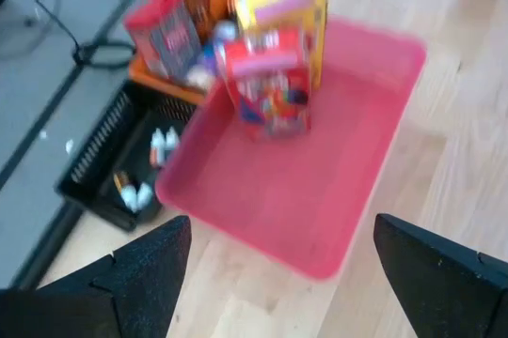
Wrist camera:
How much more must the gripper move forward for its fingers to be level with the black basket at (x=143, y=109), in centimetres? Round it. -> ~29 cm
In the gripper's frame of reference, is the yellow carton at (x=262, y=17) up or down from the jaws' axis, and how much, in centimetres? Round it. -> 9 cm up
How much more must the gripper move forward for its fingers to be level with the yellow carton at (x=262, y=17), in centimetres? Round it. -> ~20 cm
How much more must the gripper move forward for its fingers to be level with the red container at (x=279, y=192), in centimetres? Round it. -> ~22 cm
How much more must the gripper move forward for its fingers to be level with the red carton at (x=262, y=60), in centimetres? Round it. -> ~16 cm
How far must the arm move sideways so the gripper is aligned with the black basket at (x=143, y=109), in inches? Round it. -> 6 in to the left
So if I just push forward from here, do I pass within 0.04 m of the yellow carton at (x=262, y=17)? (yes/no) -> no
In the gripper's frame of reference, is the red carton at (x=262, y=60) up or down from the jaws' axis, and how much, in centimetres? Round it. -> 6 cm up
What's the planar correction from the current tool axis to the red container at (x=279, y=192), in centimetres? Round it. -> 2 cm to the right; 8 cm down
